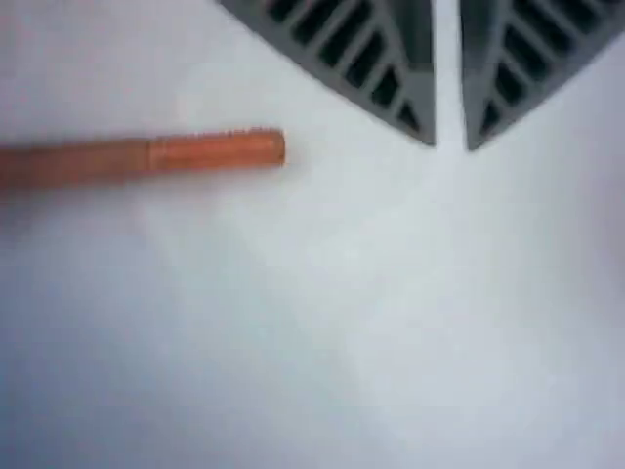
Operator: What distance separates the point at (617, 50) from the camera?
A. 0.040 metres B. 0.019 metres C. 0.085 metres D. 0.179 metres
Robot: D
